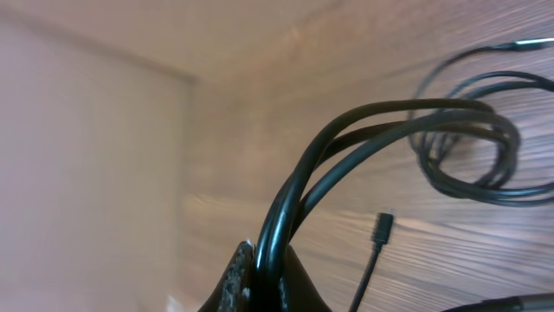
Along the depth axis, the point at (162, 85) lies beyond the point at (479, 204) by 591 millimeters.
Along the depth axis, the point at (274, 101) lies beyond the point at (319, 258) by 141 millimeters.
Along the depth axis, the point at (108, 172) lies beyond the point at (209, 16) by 197 millimeters.
